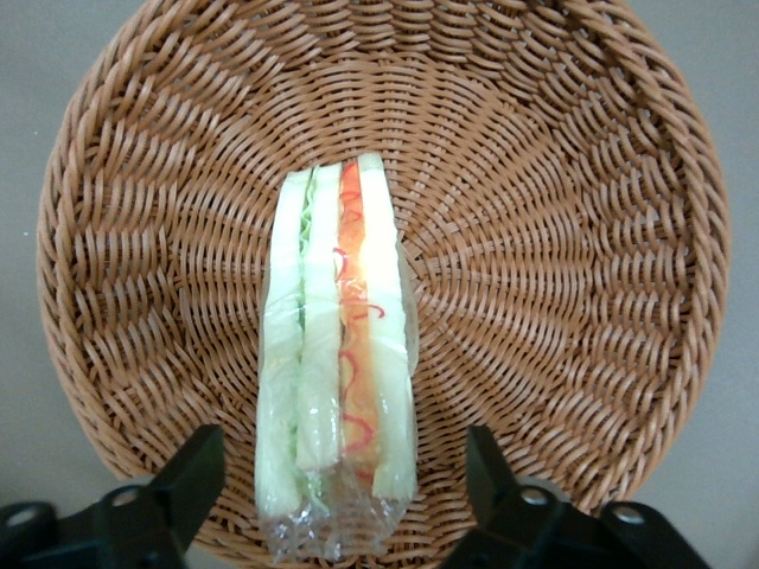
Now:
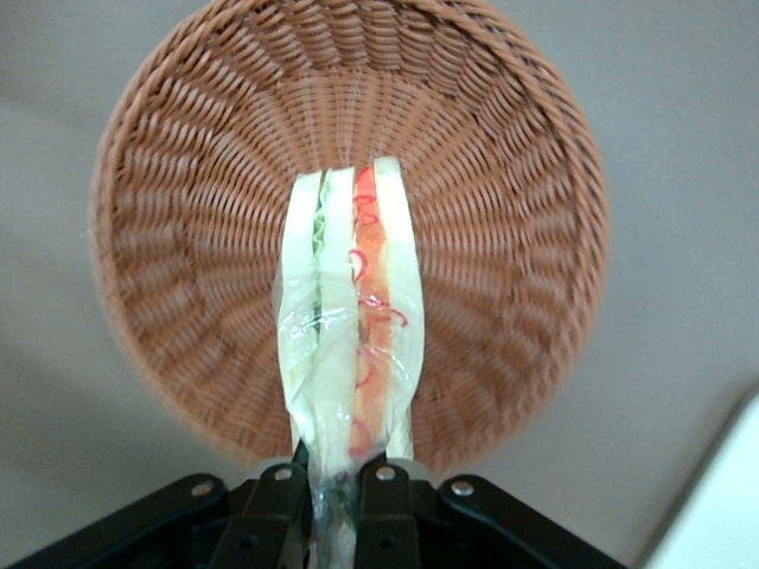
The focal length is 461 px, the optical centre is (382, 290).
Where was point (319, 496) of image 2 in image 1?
moved
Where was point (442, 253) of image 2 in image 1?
[495, 289]
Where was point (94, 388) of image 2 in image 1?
[19, 436]
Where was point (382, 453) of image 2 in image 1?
moved
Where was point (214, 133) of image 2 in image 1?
[222, 117]
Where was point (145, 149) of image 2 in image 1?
[130, 125]
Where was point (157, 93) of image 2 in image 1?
[156, 50]
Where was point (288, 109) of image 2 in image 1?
[323, 96]
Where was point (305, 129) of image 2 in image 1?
[343, 123]
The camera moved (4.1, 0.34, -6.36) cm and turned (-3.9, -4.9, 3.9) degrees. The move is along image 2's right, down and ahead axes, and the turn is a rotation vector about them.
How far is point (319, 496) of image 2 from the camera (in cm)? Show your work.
Match in image 1: it moved, so can't triangulate
Depth by eye ≈ 12.1 cm
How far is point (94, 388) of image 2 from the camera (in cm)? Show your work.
Match in image 1: (19, 436)
Lens distortion: small
Corrected for the turn = (19, 436) rotated by (3.9, 4.9, -3.9) degrees = (94, 416)
Shift in y = 416 − 388 = 28 px
Pixels from centre = 416 − 290 = 126 px
Depth = (focal length × move down − pixels from centre × move ahead) / shift = (461 × 0.34 − 126 × (-6.36)) / 28 = (156.74 − (-801.36)) / 28 = 958.1 / 28 = 34.2 cm
